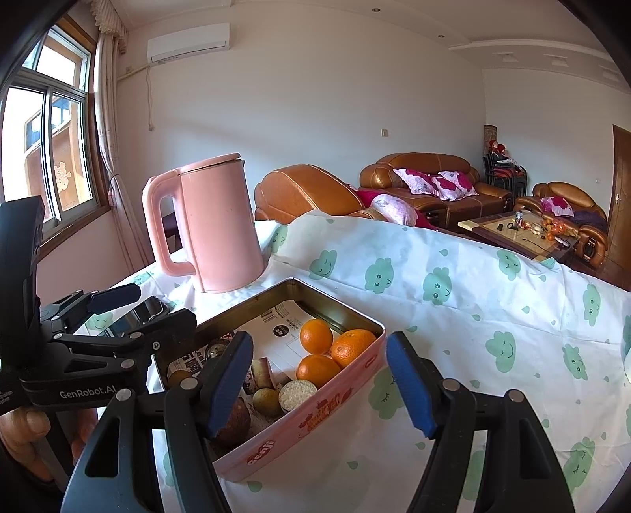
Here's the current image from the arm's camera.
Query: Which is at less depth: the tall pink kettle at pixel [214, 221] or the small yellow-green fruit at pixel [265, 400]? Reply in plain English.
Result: For the tall pink kettle at pixel [214, 221] versus the small yellow-green fruit at pixel [265, 400], closer to the camera is the small yellow-green fruit.
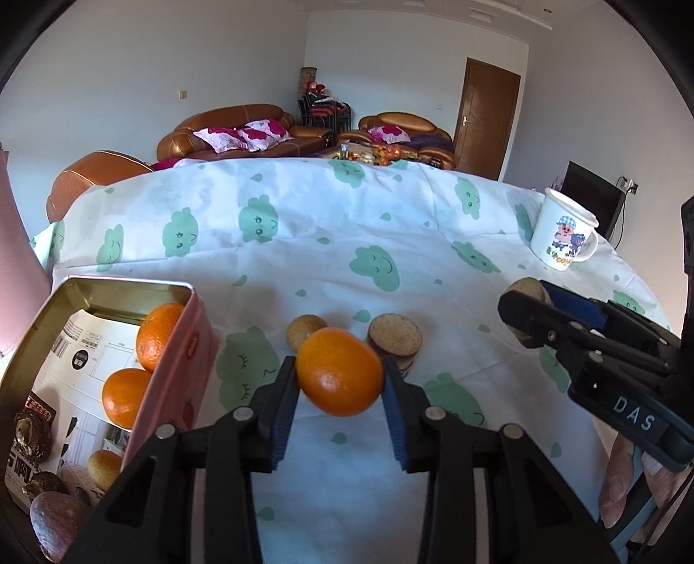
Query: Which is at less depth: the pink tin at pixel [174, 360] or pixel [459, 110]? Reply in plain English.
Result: For the pink tin at pixel [174, 360] versus pixel [459, 110], closer to the camera is the pink tin at pixel [174, 360].
